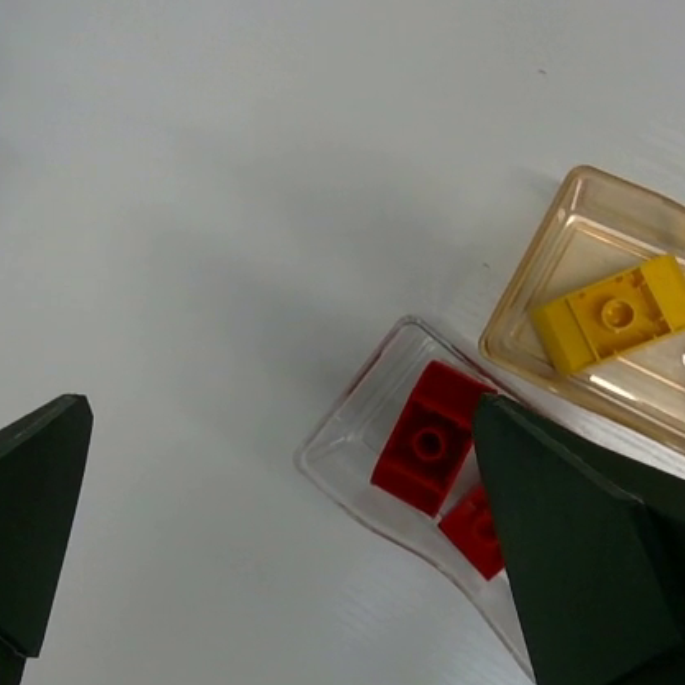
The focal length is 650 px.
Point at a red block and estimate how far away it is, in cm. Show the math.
Pixel: (429, 447)
Edges: (402, 497), (463, 375)
Span in pixels = √((463 − 402)² + (497 − 375)²) = 136 px
True span ≈ 5.8 cm
Distance from the camera = focal length × true span ÷ span in pixels = 650 × 5.8 ÷ 136 = 27.7 cm
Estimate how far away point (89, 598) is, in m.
0.371
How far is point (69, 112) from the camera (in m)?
0.390
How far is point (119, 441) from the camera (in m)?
0.368
